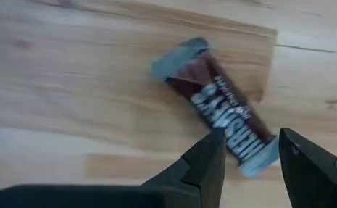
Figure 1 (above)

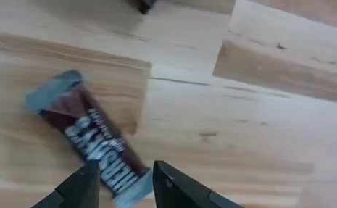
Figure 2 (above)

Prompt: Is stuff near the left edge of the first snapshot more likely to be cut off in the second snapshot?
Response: yes

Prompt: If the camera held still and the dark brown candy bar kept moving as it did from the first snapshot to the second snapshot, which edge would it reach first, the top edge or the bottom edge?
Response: the bottom edge

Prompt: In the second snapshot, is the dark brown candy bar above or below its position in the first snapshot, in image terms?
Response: below

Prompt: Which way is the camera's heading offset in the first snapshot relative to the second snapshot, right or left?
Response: left

